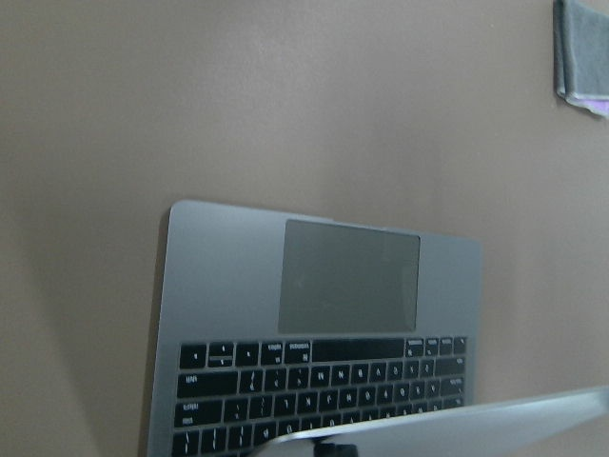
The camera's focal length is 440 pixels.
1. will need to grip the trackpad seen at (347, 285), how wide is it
8.6 cm
